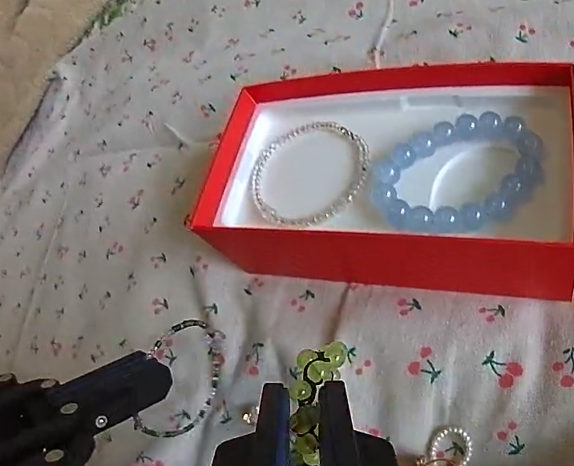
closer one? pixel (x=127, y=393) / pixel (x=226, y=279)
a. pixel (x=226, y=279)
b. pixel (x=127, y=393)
b
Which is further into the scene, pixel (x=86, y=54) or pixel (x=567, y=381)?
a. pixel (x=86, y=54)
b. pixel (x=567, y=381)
a
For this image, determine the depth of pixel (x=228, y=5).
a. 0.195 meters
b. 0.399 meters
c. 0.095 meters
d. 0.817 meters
b
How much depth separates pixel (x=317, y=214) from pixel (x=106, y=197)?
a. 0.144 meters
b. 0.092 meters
a
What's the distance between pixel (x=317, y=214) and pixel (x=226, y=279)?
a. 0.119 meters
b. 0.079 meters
b
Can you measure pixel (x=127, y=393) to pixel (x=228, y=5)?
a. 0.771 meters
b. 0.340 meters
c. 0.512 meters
b
